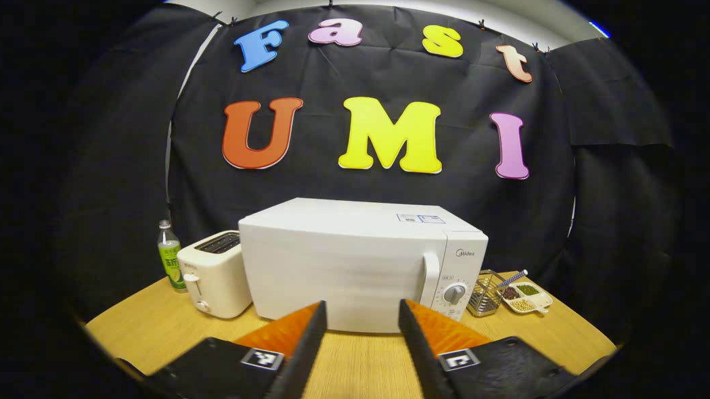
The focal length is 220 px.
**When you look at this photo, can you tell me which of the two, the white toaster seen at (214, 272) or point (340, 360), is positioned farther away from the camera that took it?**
The white toaster seen at (214, 272).

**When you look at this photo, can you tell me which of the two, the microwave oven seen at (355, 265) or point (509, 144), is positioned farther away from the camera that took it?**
Point (509, 144).

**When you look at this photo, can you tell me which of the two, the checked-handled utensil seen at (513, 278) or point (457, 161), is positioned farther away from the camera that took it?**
Point (457, 161).

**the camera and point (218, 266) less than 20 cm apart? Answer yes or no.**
No.

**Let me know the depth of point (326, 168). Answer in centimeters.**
70.7 cm.

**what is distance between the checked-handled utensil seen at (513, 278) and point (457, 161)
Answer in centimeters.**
48.4 cm.

